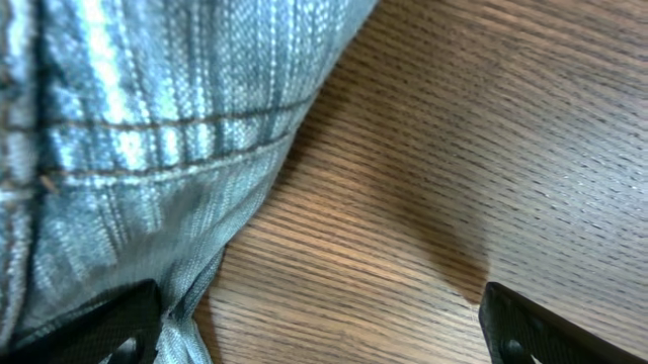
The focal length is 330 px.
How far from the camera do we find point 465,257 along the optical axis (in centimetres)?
9.6

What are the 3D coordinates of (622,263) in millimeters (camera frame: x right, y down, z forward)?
(88, 24, 96)

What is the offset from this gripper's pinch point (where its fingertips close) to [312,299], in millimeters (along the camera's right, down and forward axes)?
(-3, 3, 7)

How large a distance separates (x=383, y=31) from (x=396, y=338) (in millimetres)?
92

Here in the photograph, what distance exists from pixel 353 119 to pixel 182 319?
7.9 cm

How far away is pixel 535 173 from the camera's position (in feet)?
0.28

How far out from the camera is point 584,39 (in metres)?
0.07

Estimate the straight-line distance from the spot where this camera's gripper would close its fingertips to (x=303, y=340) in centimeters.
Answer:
2.3

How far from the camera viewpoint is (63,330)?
0.215ft

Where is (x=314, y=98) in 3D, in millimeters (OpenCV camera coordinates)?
(-3, -20, 78)

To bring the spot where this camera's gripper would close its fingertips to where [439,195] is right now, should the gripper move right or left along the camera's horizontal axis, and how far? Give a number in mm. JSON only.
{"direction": "right", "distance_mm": 32}

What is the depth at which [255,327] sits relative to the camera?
0.11 meters

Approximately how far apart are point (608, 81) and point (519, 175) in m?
0.03

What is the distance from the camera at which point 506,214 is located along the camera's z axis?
0.09 metres

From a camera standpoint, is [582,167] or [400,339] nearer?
[582,167]

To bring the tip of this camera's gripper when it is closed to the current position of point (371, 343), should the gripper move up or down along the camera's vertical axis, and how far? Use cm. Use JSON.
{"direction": "down", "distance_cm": 2.0}

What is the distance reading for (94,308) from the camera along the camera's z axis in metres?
0.08

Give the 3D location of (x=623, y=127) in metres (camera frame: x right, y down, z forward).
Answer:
(0.074, -0.014, 0.081)

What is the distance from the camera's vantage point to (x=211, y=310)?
0.341 feet

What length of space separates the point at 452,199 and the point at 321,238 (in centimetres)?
3.7

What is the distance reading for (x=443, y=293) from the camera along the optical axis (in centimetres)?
10.1

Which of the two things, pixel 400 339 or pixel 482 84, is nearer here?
pixel 482 84

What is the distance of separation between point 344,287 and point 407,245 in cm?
2.3
